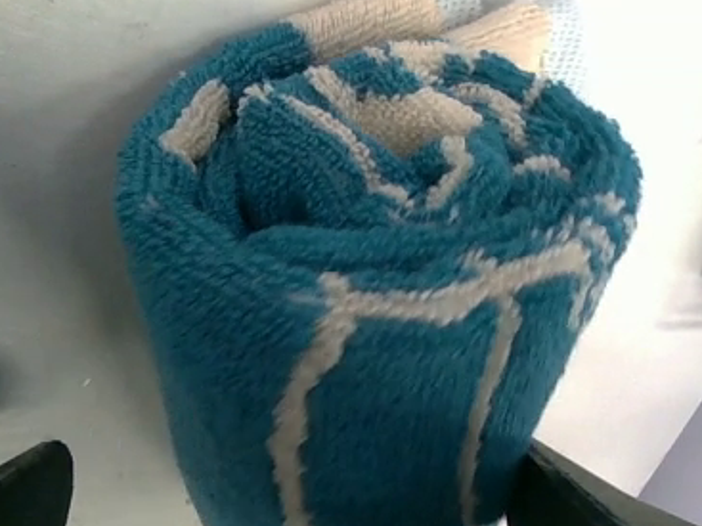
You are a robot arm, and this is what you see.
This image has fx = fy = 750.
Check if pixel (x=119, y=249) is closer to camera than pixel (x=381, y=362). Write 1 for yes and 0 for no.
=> 0
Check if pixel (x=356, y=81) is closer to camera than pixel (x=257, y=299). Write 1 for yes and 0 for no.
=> 0
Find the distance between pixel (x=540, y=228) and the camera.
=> 10.9 cm
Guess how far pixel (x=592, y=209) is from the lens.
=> 11.2 cm
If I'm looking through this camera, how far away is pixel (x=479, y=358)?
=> 10.7 cm
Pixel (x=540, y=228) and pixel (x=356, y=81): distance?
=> 4.7 cm
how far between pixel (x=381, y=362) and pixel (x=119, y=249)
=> 7.5 cm
